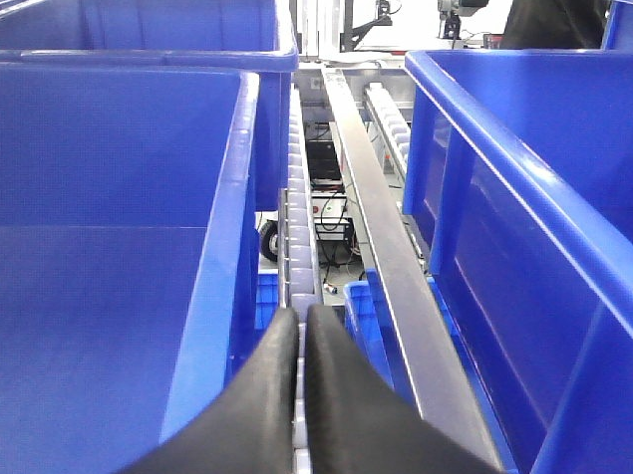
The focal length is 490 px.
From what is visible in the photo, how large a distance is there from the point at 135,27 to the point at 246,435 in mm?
874

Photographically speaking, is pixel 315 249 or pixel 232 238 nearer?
pixel 232 238

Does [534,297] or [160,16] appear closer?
[534,297]

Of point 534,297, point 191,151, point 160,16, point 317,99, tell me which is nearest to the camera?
point 534,297

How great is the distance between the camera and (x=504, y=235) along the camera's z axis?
0.31m

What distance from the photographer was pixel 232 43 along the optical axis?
2.810 ft

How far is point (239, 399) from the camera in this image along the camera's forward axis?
77 millimetres

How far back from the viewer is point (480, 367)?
34.4 centimetres

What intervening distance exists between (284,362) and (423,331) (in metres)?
0.27

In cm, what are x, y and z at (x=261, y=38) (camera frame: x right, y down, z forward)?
(-9.8, -35.5, 86.6)

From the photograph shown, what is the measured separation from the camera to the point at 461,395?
0.30 meters

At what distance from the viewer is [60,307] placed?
387mm

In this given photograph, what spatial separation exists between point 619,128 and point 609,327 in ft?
1.28

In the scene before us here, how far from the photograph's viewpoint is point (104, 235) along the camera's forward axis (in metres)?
0.47

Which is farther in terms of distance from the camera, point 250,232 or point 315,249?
point 315,249

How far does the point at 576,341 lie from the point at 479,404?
0.08m

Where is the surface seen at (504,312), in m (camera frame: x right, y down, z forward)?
(0.116, 0.046, 0.310)

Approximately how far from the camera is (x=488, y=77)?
0.46 meters

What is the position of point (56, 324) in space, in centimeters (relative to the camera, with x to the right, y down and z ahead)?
(-19.6, 6.5, 37.2)

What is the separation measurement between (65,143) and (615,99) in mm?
515

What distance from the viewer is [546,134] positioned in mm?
496

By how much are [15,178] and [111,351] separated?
206 millimetres

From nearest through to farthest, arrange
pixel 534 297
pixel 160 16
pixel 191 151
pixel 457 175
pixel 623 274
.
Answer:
pixel 623 274, pixel 534 297, pixel 457 175, pixel 191 151, pixel 160 16
